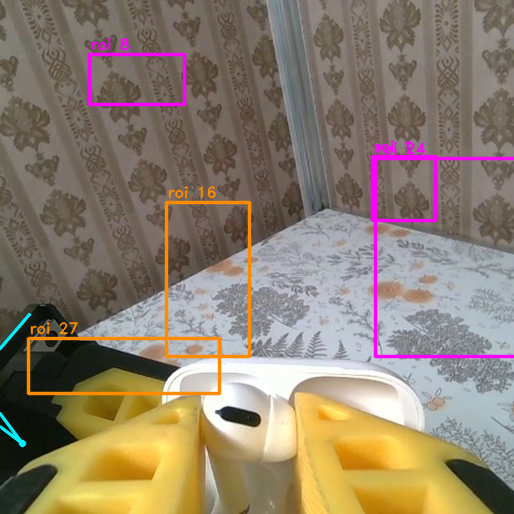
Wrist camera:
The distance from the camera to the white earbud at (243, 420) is 8.1 cm.
